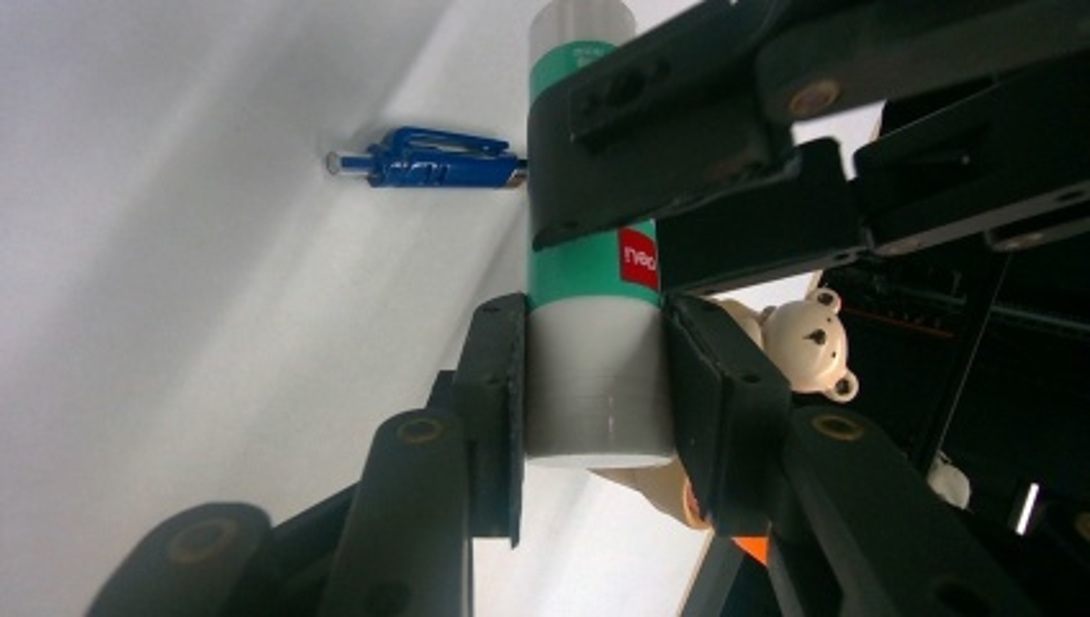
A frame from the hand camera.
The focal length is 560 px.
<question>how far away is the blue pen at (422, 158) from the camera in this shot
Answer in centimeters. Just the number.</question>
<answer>15</answer>
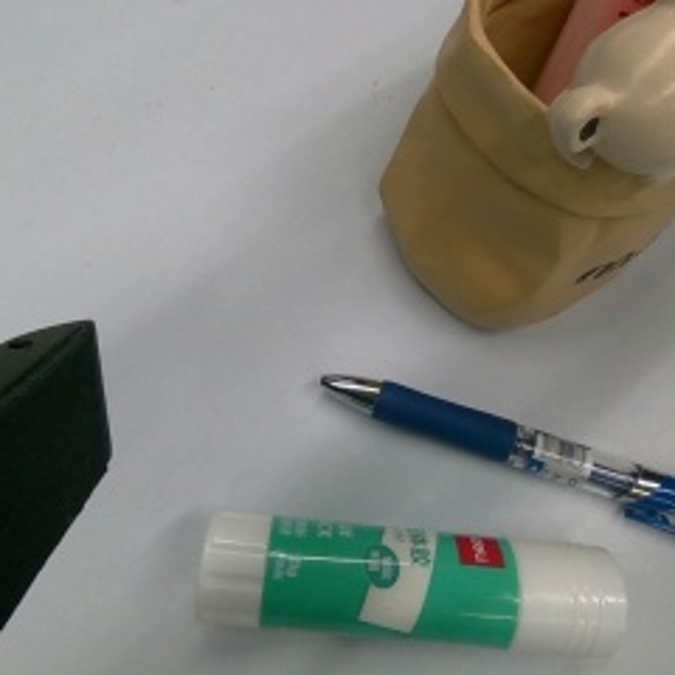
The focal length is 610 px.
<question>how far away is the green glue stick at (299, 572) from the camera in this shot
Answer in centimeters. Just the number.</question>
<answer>13</answer>
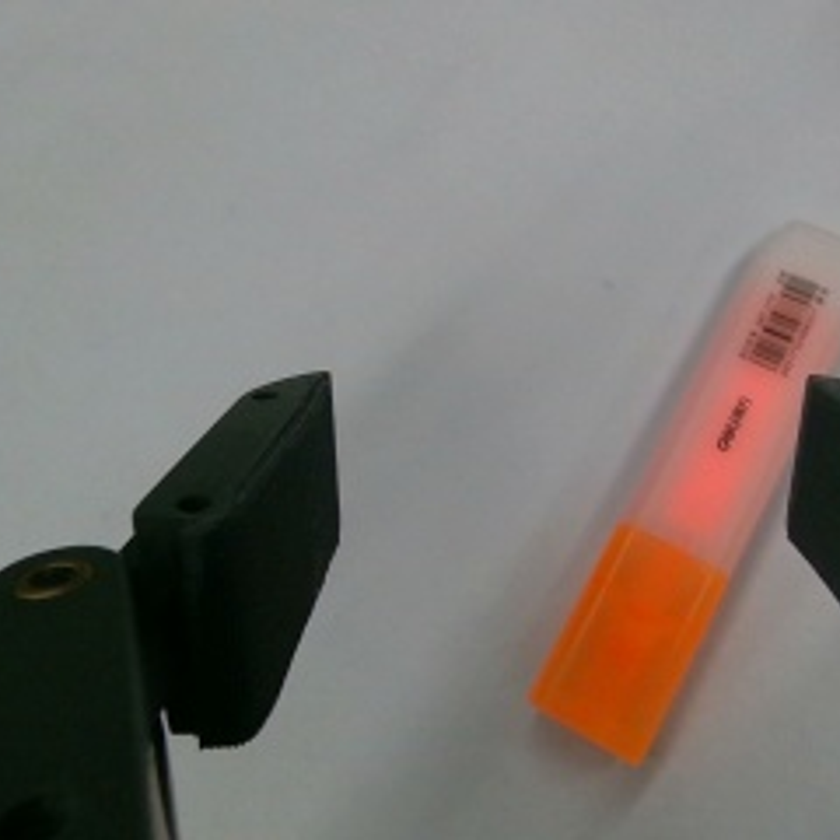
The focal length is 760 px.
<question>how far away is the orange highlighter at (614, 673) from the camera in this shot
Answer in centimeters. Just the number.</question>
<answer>14</answer>
